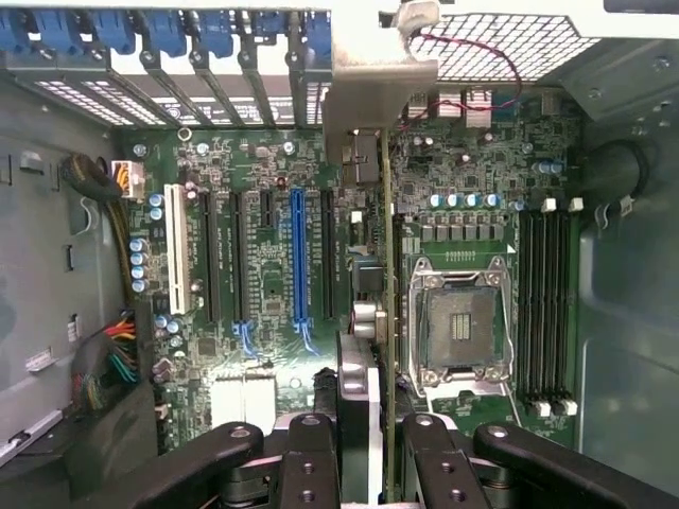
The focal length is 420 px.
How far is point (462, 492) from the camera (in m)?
0.075
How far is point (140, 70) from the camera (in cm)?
18.1
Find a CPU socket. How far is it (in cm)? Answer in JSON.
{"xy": [458, 334], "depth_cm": 30.5}
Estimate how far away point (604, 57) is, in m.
0.208
